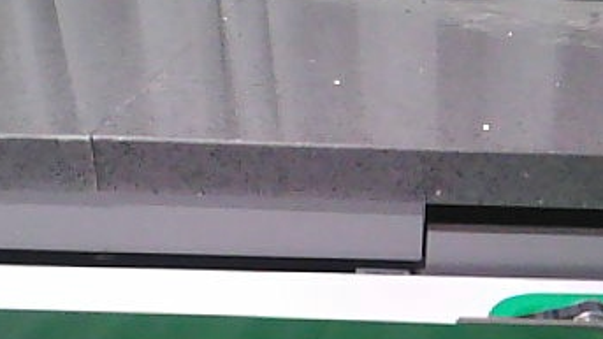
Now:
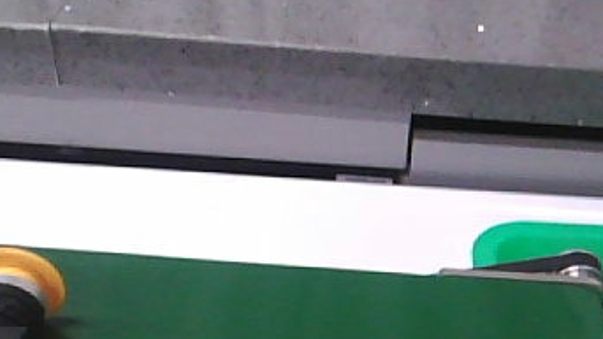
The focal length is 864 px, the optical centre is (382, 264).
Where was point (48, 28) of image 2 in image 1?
[89, 139]
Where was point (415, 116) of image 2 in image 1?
[429, 207]
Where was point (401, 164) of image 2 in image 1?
[417, 256]
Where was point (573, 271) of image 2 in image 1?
[586, 317]
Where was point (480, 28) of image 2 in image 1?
[486, 127]
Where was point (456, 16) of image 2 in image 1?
[462, 120]
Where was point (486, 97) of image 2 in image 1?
[494, 186]
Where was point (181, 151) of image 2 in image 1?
[209, 252]
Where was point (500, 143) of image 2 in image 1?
[510, 231]
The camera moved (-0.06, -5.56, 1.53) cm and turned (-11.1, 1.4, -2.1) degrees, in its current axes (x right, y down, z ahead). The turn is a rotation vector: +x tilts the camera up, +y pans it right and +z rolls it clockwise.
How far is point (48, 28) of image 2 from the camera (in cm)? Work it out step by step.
Same point in image 1: (89, 139)
Lens distortion: small
Without the rotation = (89, 139) rotated by (11.1, -1.4, 2.1) degrees = (58, -53)
Shift in y = -53 - 28 = -81 px
Pixels from centre = -53 - 264 = -317 px
Depth = (focal length * move down - pixels from centre * move ahead) / shift = (864 * (-5.56) - (-317) * 1.53) / (-81) = (-4803.84 - (-485.01)) / (-81) = -4318.83 / (-81) = 53.3 cm
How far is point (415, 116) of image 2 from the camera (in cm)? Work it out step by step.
Same point in image 1: (429, 207)
Lens distortion: small
Without the rotation = (429, 207) rotated by (11.1, -1.4, 2.1) degrees = (414, 36)
Shift in y = 36 - 116 = -80 px
Pixels from centre = 36 - 264 = -228 px
Depth = (focal length * move down - pixels from centre * move ahead) / shift = (864 * (-5.56) - (-228) * 1.53) / (-80) = (-4803.84 - (-348.84)) / (-80) = -4455 / (-80) = 55.7 cm
